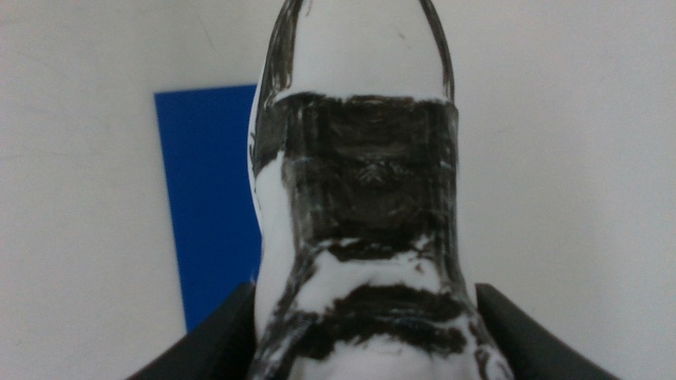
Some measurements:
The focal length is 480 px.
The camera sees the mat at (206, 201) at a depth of 238 mm.
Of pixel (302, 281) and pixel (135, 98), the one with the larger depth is pixel (135, 98).
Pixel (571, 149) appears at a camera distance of 268 mm.
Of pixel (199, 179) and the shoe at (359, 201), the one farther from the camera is pixel (199, 179).
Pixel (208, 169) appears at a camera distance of 238 mm.
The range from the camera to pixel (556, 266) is 268 mm.
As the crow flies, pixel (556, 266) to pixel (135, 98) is 239 mm.
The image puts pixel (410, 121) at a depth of 116 mm.
